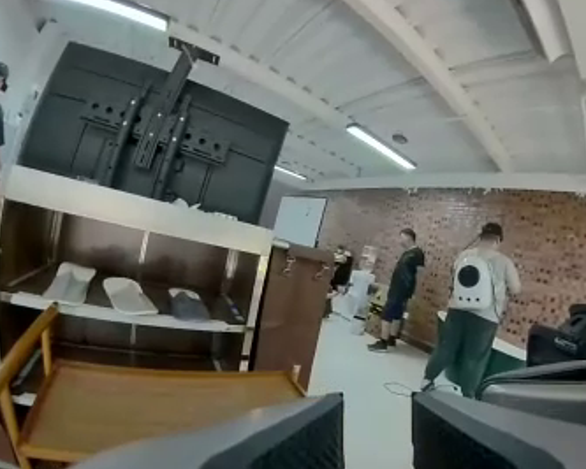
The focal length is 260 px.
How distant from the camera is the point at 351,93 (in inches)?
124.26

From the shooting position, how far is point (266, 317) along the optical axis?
86.0cm

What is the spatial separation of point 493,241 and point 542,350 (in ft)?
5.479

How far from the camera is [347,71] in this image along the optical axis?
2731mm

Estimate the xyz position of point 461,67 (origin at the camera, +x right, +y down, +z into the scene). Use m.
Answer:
(1.389, -1.591, 1.906)

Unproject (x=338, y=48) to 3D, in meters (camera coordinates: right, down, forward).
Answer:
(0.340, -1.862, 2.408)

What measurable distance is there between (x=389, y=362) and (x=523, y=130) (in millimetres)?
3120

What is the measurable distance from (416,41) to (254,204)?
1820mm

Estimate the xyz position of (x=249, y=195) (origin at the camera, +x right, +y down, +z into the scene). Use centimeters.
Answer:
(-22.3, -19.4, 139.5)

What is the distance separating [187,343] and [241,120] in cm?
107.4

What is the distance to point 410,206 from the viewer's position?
13.453 ft

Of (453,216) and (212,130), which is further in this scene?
(453,216)

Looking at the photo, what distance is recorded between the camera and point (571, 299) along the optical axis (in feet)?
5.880

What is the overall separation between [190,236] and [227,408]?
1.435 feet

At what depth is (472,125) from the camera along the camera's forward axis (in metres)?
2.312

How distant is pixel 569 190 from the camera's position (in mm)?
2054

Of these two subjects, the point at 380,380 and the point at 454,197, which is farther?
the point at 454,197

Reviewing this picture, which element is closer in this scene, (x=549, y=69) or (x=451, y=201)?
(x=549, y=69)

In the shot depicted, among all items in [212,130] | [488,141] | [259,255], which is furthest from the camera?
[488,141]

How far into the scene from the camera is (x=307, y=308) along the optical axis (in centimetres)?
92.2

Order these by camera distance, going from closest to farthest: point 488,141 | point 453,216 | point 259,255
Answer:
point 259,255
point 488,141
point 453,216

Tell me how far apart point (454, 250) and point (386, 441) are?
2.793 metres

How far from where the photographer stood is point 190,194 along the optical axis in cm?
128.6
